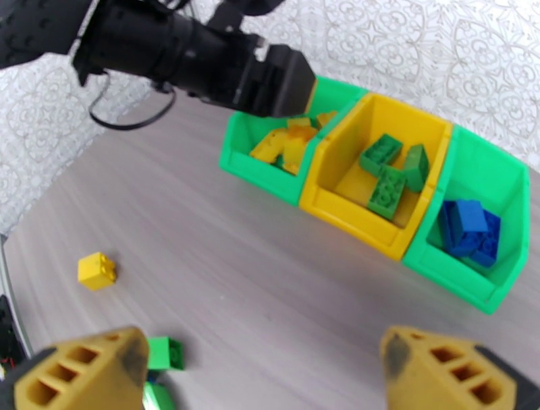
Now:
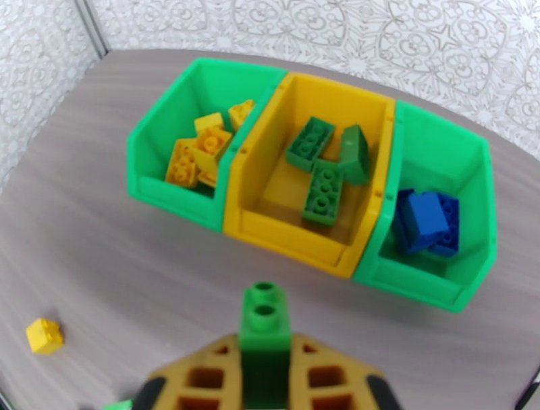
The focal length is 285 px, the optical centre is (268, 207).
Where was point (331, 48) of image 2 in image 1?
[407, 84]
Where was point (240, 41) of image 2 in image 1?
[330, 68]
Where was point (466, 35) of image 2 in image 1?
[518, 78]
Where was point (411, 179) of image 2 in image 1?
[461, 197]
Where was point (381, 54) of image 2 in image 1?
[448, 93]
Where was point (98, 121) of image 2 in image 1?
[195, 110]
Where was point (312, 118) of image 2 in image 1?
[385, 134]
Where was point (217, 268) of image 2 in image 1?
[285, 239]
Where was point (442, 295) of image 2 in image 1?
[477, 291]
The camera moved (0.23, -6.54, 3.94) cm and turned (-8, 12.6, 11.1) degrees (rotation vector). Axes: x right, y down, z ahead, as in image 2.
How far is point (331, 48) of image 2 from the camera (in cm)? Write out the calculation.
Same point in image 1: (407, 84)
Lens distortion: too large to triangulate
Depth ≈ 39.1 cm
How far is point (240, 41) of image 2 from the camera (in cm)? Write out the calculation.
Same point in image 1: (330, 68)
Lens distortion: too large to triangulate
Depth ≈ 43.9 cm
